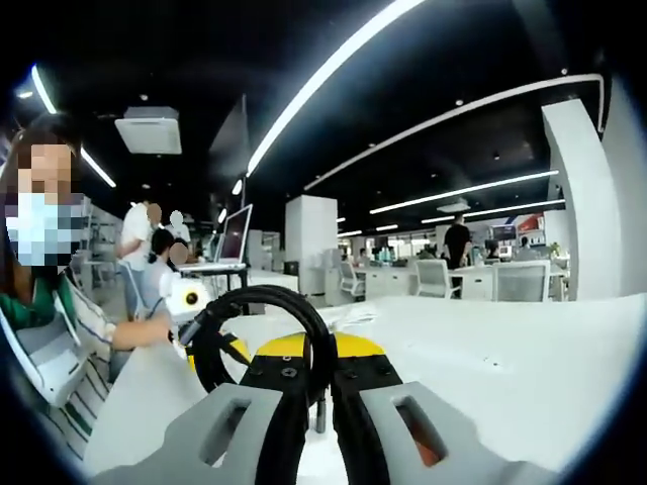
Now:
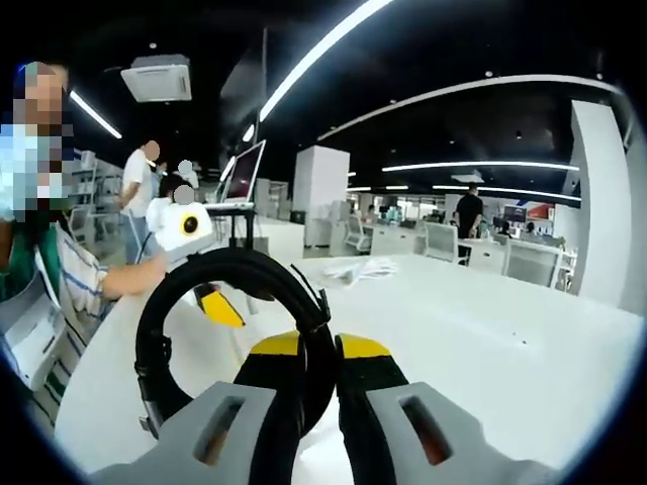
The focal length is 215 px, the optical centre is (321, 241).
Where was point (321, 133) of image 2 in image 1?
[307, 183]
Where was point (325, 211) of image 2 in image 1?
[317, 260]
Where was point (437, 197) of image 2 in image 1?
[427, 231]
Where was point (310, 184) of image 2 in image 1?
[301, 234]
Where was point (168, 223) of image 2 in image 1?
[174, 293]
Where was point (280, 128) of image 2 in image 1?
[267, 181]
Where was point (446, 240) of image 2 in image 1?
[437, 274]
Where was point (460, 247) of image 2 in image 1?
[452, 278]
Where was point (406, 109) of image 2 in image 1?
[386, 150]
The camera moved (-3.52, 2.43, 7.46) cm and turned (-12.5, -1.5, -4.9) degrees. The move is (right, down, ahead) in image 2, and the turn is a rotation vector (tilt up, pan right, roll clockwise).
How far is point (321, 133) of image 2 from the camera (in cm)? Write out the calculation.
Same point in image 1: (307, 183)
Lens distortion: too large to triangulate
Depth by eye ≈ 422.2 cm
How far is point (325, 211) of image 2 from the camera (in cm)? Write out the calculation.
Same point in image 1: (317, 260)
Lens distortion: small
With the camera's turn undone = (317, 260) rotated by (12.5, 1.5, 4.9) degrees = (323, 213)
Shift in x = 323 − 325 = -2 px, too small to triangulate
Depth by eye ≈ 480.2 cm
